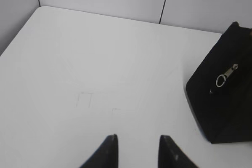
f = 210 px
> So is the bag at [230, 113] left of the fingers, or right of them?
right
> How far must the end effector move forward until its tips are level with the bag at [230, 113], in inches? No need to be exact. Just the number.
9
